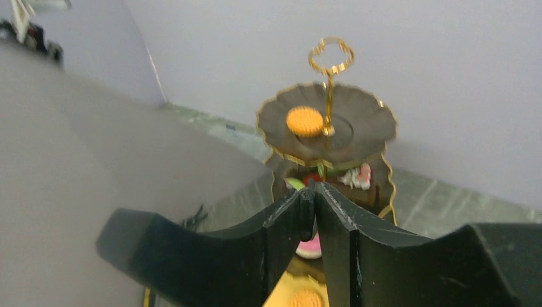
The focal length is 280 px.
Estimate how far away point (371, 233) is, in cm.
7.1
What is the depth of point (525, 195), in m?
0.500
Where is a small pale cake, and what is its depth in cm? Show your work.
Position in the image: (303, 118)
Edge pixels: (286, 121), (323, 121)
Size in the image = 323 - 286 = 37 px
True size ≈ 4.7 cm
Depth = focal length · true size / size in the image = 280 · 4.7 / 37 = 35.6 cm
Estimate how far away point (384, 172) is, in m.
0.416
